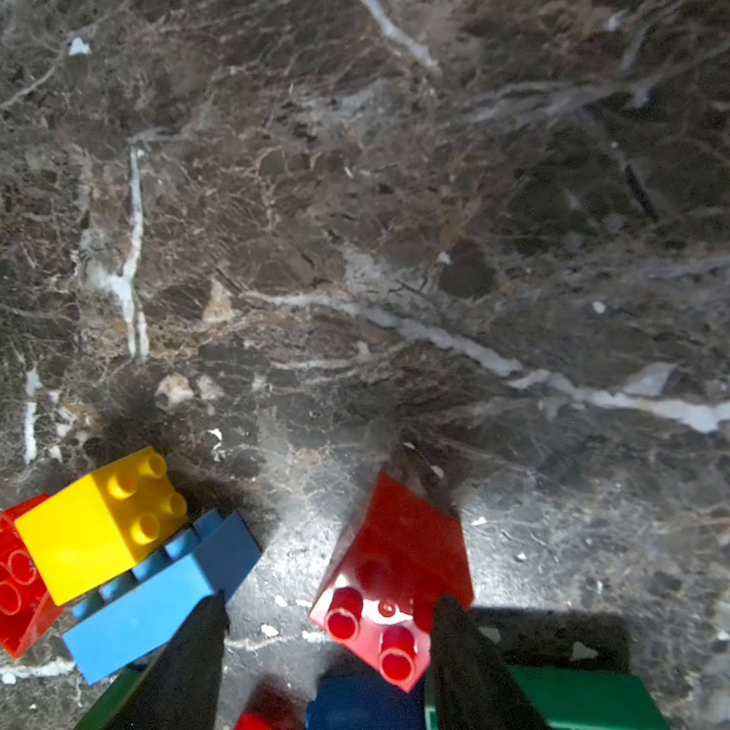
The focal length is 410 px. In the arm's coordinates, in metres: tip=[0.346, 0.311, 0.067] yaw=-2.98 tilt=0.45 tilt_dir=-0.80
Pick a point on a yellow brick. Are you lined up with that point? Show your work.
Yellow brick: at (104, 523)
Where the gripper would land: (334, 588)
Offset right in the image ≈ -0.078 m
Offset up in the image ≈ 0.003 m
Image right, in the arm's axes = (cos(yaw), sin(yaw)) = (cos(-2.98), sin(-2.98)) = (-0.987, -0.161)
Image up, in the arm's axes = (-sin(yaw), cos(yaw)) = (0.161, -0.987)
Move = offset right · image right + offset up · image up = -0.078 · (-0.987, -0.161) + 0.003 · (0.161, -0.987) = (0.077, 0.010) m
Goal = tip + move = (0.346, 0.311) + (0.077, 0.010) = (0.423, 0.321) m
Distance to move = √(0.077² + 0.010²) = 0.078 m
Lined up (within 0.02 m)? 0.078 ≥ 0.02, so no
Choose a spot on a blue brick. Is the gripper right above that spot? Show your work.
Blue brick: at (137, 622)
Where the gripper would land: (334, 588)
Offset right in the image ≈ -0.068 m
Offset up in the image ≈ -0.028 m
Image right, in the arm's axes = (cos(yaw), sin(yaw)) = (cos(-2.98), sin(-2.98)) = (-0.987, -0.161)
Image up, in the arm's axes = (-sin(yaw), cos(yaw)) = (0.161, -0.987)
Move = offset right · image right + offset up · image up = -0.068 · (-0.987, -0.161) + (-0.028) · (0.161, -0.987) = (0.063, 0.039) m
Goal = tip + move = (0.346, 0.311) + (0.063, 0.039) = (0.409, 0.350) m
Distance to move = √(0.063² + 0.039²) = 0.074 m
Lined up (within 0.02 m)? 0.074 ≥ 0.02, so no
